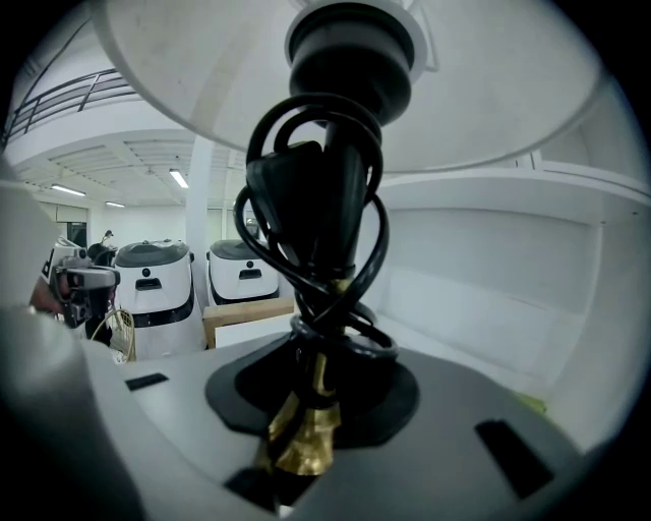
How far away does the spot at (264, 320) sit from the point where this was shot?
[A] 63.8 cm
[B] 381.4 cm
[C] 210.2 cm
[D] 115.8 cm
A
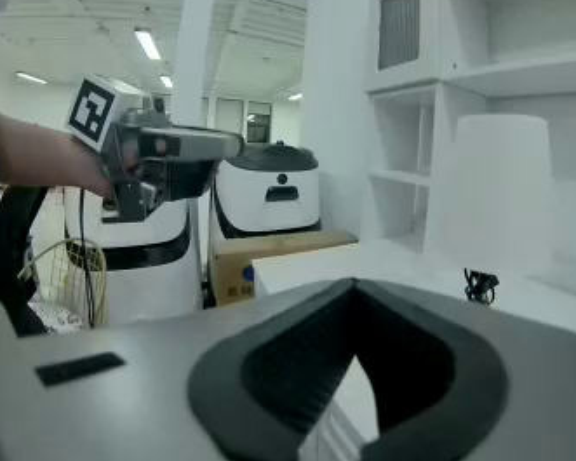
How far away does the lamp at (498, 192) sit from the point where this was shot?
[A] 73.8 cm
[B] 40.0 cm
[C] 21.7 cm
C
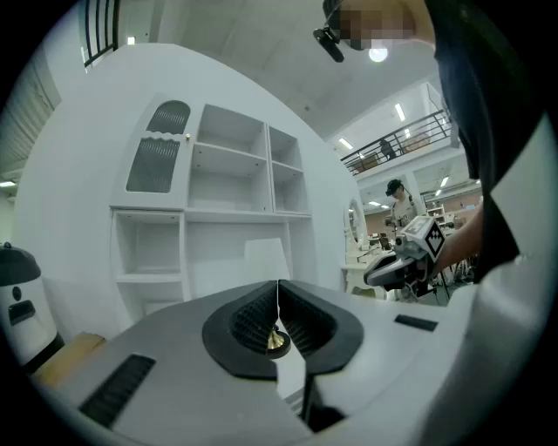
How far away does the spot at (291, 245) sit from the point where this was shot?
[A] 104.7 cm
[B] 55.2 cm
A
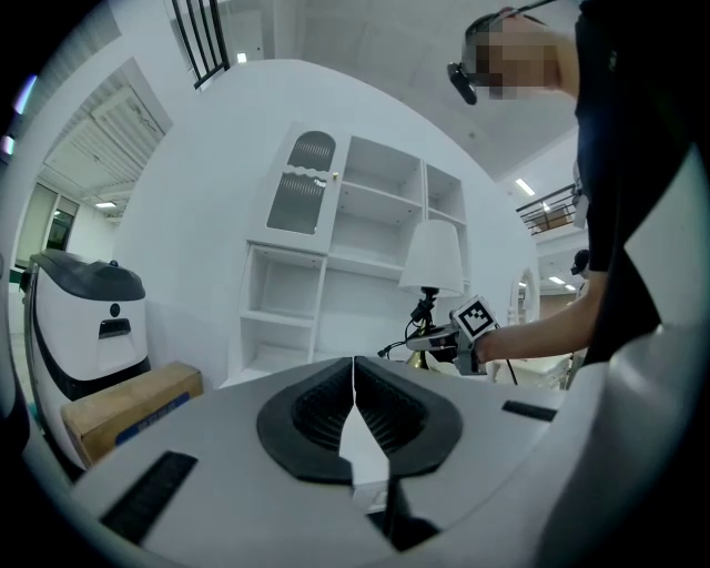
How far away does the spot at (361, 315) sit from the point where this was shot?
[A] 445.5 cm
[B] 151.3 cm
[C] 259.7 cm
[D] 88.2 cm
D
